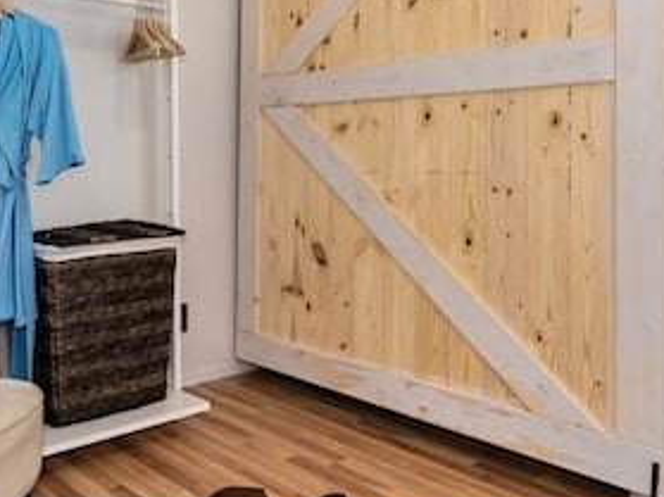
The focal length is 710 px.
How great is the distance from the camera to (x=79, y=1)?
8.53 ft

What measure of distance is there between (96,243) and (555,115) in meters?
1.52

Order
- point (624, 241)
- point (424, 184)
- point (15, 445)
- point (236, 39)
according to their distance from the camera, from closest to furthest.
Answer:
point (15, 445)
point (624, 241)
point (424, 184)
point (236, 39)

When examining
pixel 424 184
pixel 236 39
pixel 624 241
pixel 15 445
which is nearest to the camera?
pixel 15 445

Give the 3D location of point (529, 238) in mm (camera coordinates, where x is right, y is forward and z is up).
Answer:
(605, 2299, 38)

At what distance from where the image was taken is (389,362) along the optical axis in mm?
2728

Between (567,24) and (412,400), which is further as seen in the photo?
(412,400)

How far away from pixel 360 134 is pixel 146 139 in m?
0.90

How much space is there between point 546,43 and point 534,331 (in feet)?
2.90

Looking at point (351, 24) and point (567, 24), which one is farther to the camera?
point (351, 24)

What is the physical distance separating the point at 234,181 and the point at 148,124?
0.53 metres

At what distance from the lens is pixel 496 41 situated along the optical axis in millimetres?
2309

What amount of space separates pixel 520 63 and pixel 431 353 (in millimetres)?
1033

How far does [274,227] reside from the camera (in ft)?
10.1

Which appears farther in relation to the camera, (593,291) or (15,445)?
(593,291)

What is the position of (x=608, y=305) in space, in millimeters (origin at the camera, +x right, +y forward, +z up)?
(779, 2150, -154)

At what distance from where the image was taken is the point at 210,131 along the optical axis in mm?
3143

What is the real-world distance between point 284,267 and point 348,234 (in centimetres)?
40

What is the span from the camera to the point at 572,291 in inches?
87.2

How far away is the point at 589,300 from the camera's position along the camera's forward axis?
2183 millimetres

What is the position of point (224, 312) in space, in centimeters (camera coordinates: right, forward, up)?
(-50, 329, -29)

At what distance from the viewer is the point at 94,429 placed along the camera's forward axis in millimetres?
2339

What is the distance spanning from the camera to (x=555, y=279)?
2249mm
